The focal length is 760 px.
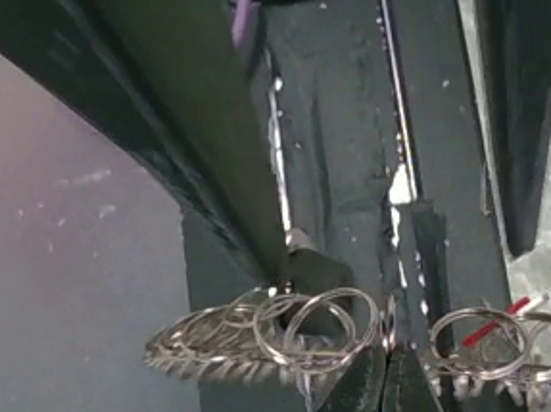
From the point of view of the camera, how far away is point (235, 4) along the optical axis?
421 mm

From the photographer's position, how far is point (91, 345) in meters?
0.40

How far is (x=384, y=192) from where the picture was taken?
0.37 m

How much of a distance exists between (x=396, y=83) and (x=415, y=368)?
27.6 cm

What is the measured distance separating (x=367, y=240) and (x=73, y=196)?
162 mm

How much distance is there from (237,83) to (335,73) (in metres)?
0.27

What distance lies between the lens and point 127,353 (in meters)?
0.39

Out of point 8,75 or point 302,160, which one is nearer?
point 302,160

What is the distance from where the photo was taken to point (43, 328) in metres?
0.41

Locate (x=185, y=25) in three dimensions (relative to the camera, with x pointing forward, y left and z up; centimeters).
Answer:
(11.6, 1.2, 2.6)

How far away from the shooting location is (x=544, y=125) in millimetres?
105

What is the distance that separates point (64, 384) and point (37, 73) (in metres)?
0.32

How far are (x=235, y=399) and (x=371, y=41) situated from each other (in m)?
0.19

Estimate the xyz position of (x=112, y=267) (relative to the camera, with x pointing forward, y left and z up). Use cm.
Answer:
(40.6, 8.1, -3.2)

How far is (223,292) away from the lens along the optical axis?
14.93 inches

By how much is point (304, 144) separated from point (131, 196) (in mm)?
95

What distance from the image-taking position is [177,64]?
0.359 feet

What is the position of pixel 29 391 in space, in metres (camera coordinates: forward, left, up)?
(0.403, 0.123, -0.095)

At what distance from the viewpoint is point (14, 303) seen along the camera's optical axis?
42.0 centimetres
